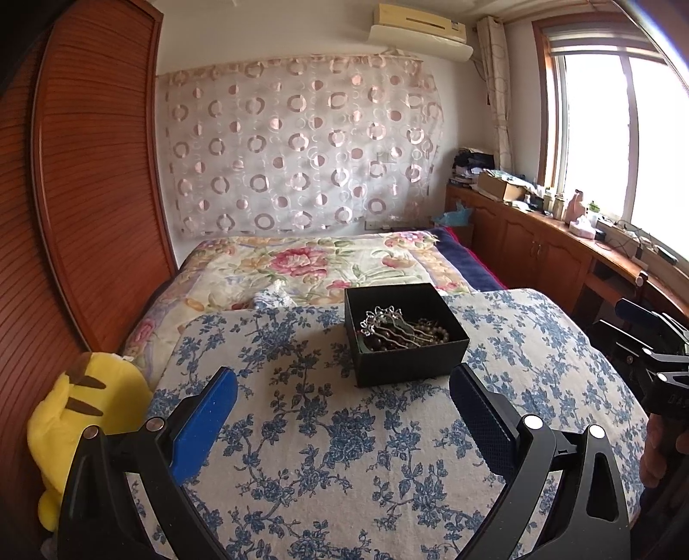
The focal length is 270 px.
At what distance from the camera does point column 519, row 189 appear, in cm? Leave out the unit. 145.1
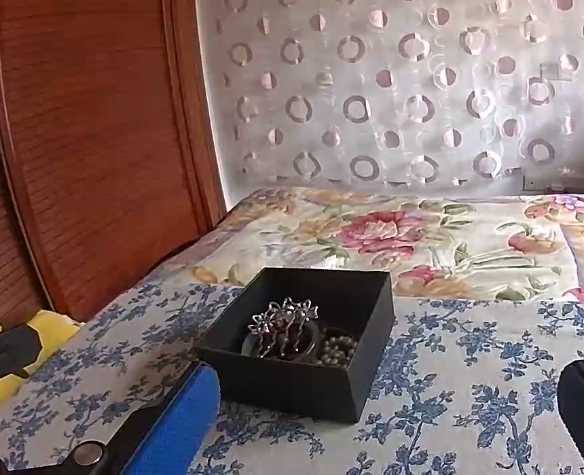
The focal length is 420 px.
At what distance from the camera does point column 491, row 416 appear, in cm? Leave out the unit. 25.3
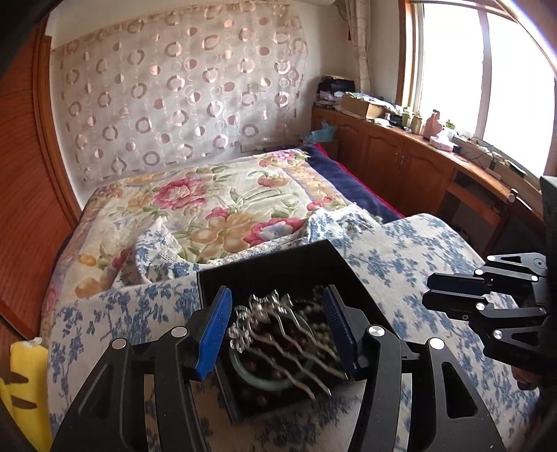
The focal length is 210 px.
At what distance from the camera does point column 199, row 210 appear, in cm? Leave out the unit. 83.6
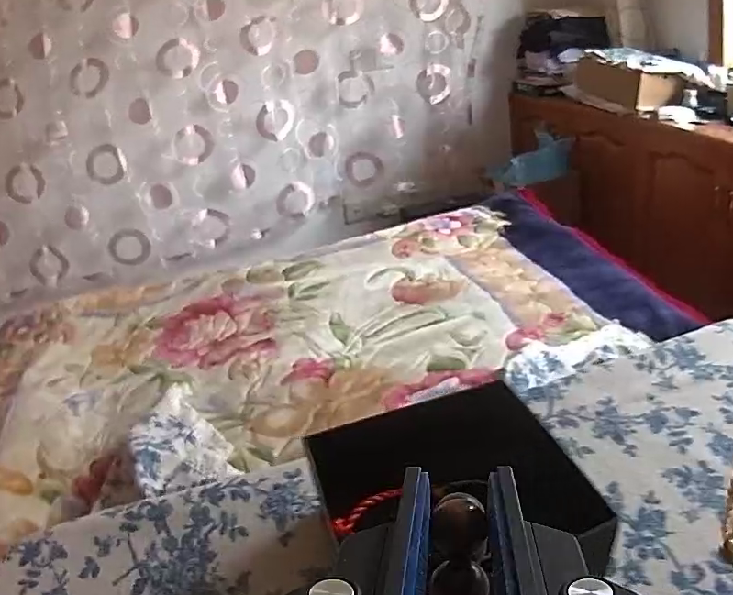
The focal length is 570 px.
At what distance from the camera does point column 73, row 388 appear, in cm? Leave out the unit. 102.0
